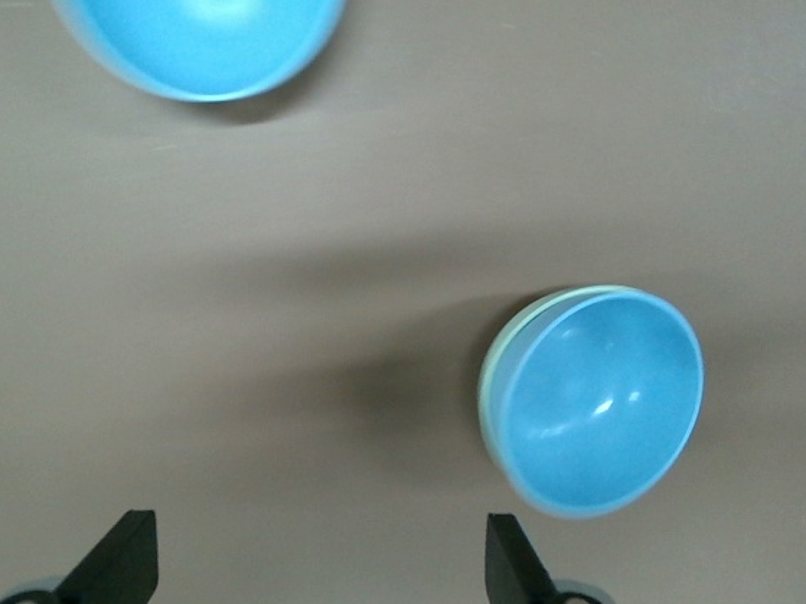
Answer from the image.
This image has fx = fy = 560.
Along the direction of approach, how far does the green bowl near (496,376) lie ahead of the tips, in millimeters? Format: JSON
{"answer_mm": 167}
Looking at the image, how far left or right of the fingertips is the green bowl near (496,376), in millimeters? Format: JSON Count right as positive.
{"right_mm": 91}
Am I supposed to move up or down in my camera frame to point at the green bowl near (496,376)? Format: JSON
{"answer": "up"}
